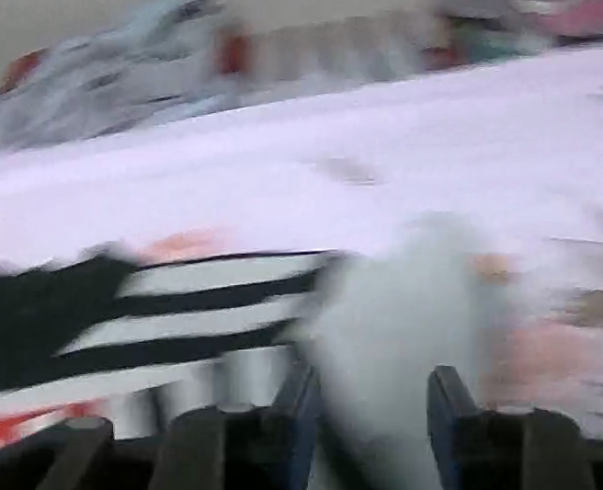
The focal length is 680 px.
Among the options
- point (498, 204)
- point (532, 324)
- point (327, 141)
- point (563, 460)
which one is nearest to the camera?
point (563, 460)

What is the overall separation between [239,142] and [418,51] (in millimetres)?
1070

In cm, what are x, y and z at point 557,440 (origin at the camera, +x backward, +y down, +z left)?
(-8.4, 2.7, -3.4)

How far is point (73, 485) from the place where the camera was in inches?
2.97

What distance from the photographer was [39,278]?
422 millimetres

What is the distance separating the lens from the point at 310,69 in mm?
1513

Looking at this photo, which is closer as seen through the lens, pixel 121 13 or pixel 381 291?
pixel 381 291

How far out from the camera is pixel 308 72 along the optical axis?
1.501 m

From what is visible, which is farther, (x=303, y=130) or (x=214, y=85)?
(x=214, y=85)

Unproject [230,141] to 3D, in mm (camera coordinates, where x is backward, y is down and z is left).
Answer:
(-544, -83, 58)

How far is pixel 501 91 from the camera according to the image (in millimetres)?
524

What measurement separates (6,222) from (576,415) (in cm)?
43.5

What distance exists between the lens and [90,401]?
1.061ft

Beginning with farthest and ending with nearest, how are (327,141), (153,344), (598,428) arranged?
(327,141), (153,344), (598,428)

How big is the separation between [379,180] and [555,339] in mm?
186

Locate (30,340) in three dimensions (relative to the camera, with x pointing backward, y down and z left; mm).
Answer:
(-374, 56, 158)

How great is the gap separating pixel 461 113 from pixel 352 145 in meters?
0.090

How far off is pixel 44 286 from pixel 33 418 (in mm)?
114

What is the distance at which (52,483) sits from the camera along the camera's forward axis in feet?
0.249

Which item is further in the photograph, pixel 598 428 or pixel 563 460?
pixel 598 428

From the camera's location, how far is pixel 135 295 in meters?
0.389

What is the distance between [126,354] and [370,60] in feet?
4.201

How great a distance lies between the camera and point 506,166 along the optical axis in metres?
0.431
